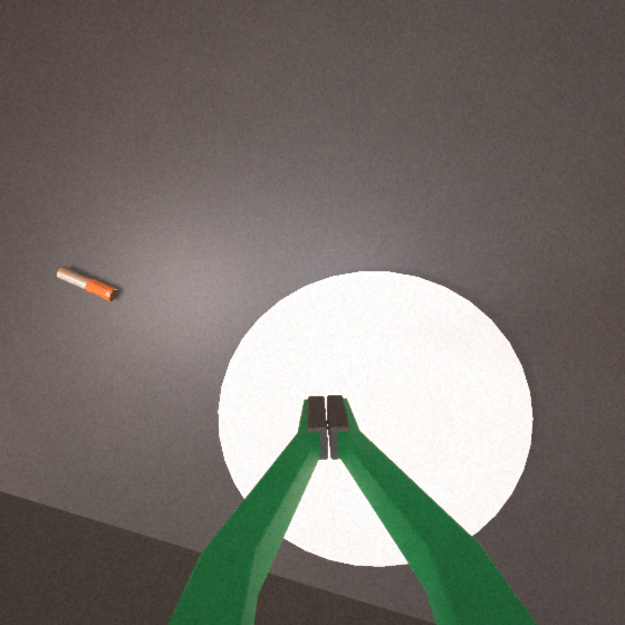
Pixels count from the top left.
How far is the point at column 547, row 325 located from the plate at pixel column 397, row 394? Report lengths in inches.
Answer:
4.7
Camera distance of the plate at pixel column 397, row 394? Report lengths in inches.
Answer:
11.6
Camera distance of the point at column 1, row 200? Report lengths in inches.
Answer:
11.7
